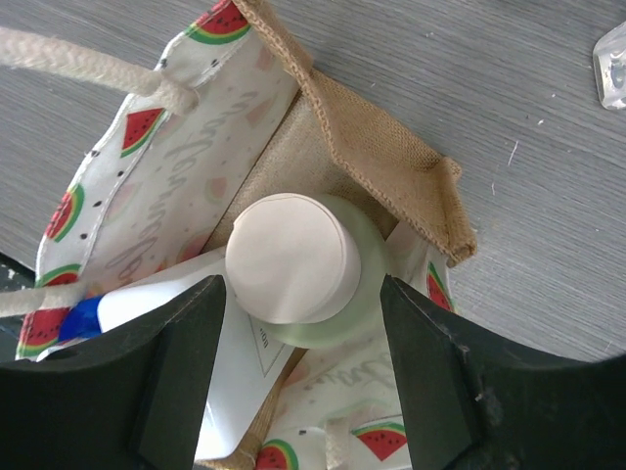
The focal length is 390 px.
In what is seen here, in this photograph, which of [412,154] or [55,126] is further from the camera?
[55,126]

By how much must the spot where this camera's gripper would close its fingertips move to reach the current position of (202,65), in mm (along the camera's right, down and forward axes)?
(-40, -87, 3)

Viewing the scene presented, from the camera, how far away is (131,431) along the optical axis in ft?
0.242

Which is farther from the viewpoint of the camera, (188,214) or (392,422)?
(188,214)

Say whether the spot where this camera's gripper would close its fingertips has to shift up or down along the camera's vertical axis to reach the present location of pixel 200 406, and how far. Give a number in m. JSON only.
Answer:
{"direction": "down", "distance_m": 0.034}

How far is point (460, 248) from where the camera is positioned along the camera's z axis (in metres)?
0.141

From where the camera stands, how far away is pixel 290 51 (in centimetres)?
13.6

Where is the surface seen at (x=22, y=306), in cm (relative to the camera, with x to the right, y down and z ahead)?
(-12.2, 2.9, 16.2)

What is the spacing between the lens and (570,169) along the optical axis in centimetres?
25.2

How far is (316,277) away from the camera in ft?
0.445

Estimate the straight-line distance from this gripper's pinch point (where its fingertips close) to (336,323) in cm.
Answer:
2.6

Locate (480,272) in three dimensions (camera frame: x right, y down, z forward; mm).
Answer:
(124, 24, 274)

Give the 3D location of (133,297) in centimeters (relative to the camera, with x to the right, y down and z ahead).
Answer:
(-6.7, 2.2, 14.8)

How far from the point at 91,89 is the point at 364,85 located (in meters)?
0.224

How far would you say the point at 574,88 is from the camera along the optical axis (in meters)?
0.244

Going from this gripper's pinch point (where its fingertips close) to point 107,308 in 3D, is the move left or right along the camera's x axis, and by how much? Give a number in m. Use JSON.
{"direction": "left", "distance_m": 0.077}

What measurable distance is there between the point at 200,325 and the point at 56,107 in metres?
0.309

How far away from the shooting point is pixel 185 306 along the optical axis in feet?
0.360

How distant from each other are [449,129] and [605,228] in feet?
0.401

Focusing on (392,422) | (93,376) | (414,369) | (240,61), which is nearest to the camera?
(93,376)

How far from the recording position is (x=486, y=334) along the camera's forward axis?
9.0cm

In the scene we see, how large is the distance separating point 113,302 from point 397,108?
0.216m

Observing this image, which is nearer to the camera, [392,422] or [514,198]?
[392,422]

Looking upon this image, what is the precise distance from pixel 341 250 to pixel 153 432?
7.8 cm

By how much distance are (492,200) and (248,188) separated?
0.582 ft

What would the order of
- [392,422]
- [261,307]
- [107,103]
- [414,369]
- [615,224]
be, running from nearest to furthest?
1. [414,369]
2. [261,307]
3. [392,422]
4. [615,224]
5. [107,103]

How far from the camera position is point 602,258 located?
0.256 meters
